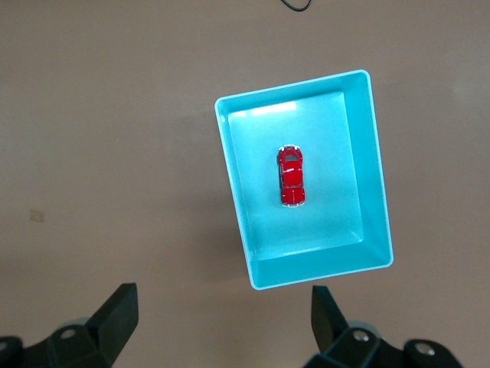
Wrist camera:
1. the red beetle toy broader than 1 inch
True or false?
true
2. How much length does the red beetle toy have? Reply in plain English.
The estimated length of the red beetle toy is 4.4 inches.
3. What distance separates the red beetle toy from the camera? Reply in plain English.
Seen from the camera, the red beetle toy lies at a depth of 20.9 inches.
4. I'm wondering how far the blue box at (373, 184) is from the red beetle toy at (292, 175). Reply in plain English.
The red beetle toy and the blue box are 5.4 inches apart.
